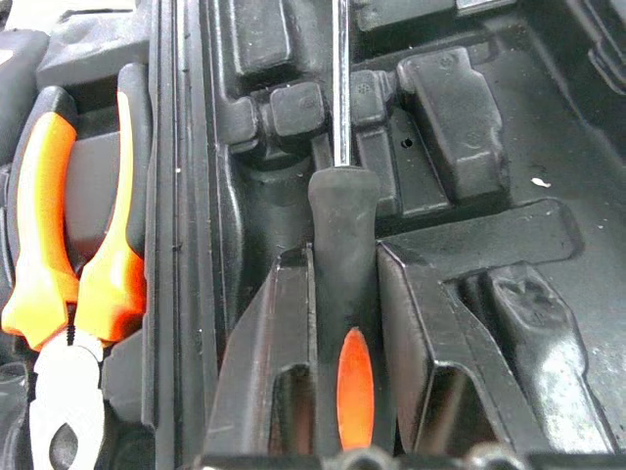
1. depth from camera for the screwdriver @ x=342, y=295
From where the picture was taken, the screwdriver @ x=342, y=295 is about 8.8 centimetres away.
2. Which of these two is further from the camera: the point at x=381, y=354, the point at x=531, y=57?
Comparing how far the point at x=381, y=354 and the point at x=531, y=57 are from the camera, the farther is the point at x=531, y=57.
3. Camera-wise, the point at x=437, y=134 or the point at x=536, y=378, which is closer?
Of the point at x=437, y=134 and the point at x=536, y=378, the camera is closer to the point at x=536, y=378.
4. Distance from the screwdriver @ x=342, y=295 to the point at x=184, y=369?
A straight line from the point at x=184, y=369 to the screwdriver @ x=342, y=295 would be 4.5 centimetres long.
